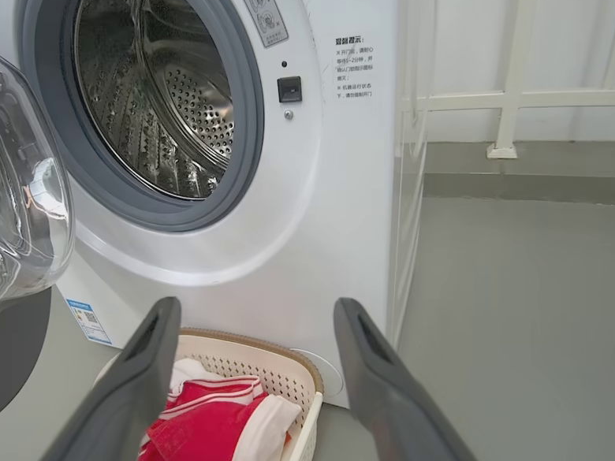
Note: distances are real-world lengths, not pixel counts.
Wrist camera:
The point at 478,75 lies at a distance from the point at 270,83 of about 40.7 inches.
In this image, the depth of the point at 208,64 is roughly 30.5 inches.
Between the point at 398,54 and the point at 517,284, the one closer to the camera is the point at 398,54.
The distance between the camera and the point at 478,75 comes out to 48.8 inches.
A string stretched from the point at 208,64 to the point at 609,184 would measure 40.2 inches.
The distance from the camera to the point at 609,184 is 43.2 inches.
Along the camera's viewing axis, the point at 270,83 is 15.4 inches out.
